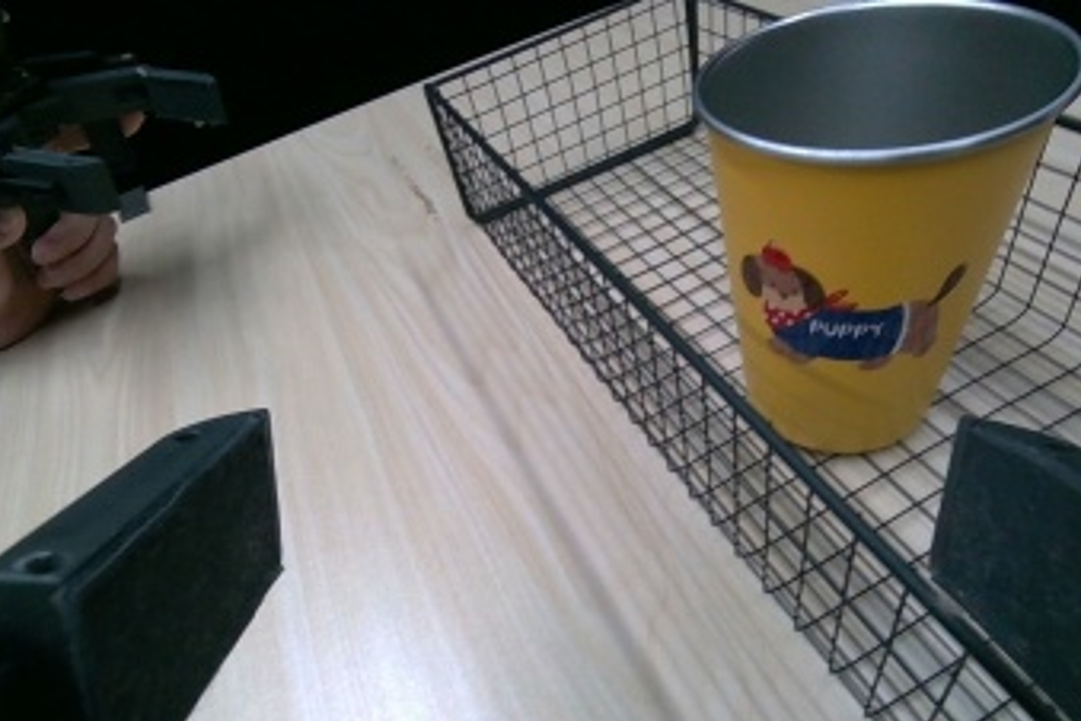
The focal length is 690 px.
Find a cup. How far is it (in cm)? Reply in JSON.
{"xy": [881, 106], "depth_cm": 20.5}
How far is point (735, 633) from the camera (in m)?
0.195
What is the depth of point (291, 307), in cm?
36.0
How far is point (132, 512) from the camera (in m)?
0.064
